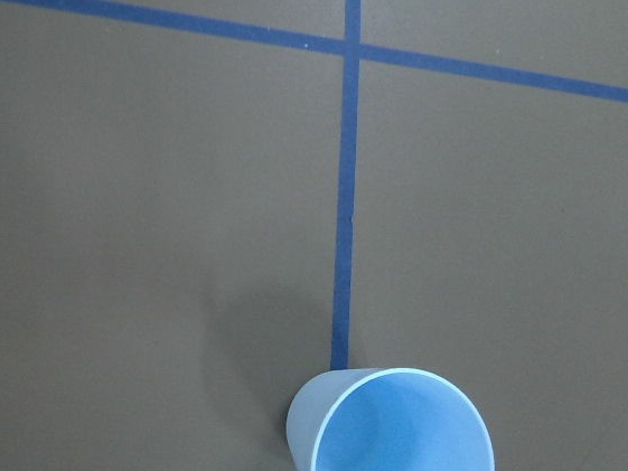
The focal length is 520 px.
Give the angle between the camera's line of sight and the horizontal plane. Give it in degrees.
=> 72
